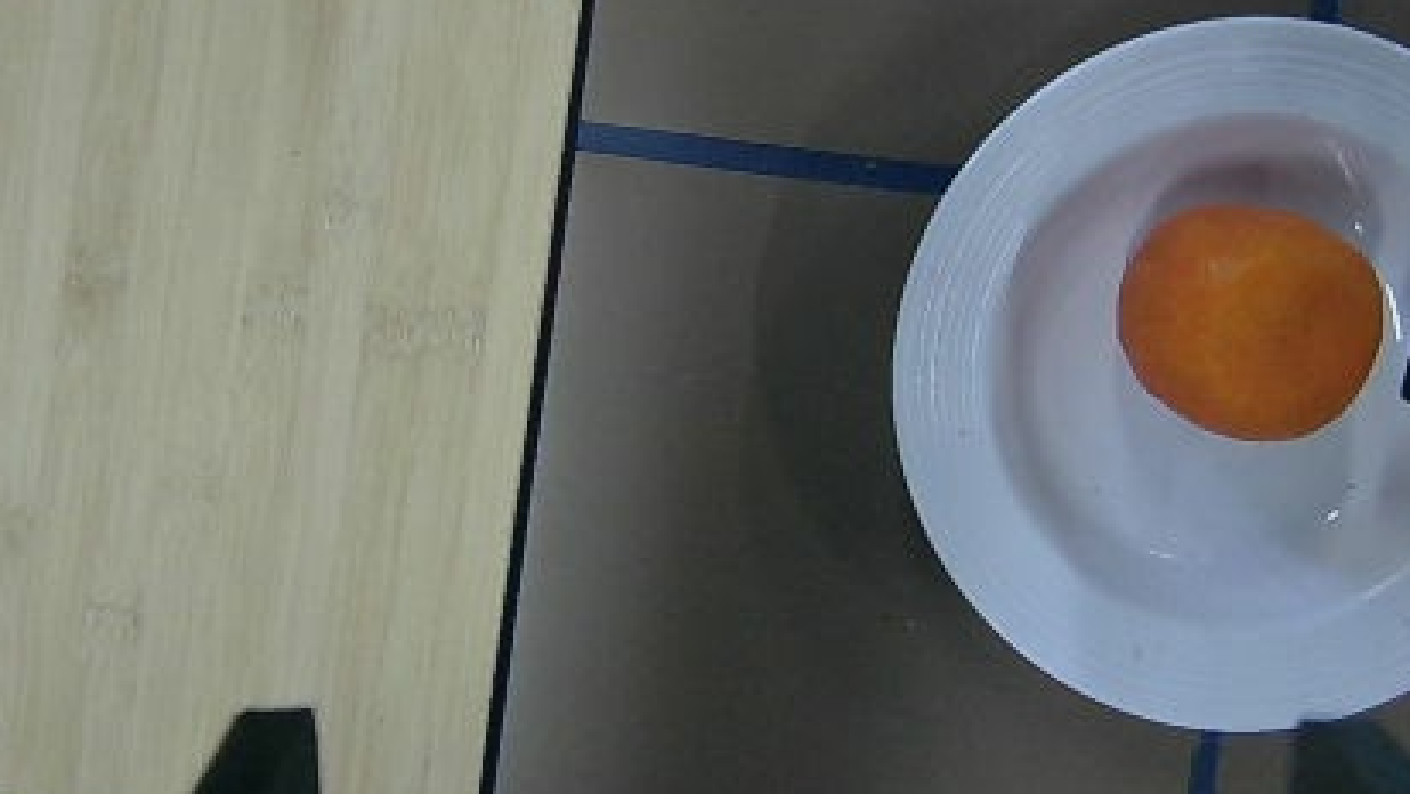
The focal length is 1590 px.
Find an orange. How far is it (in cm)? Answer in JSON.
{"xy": [1250, 313], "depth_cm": 45.2}
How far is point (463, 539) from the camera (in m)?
0.521
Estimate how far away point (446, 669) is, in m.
0.524
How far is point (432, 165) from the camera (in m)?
0.513
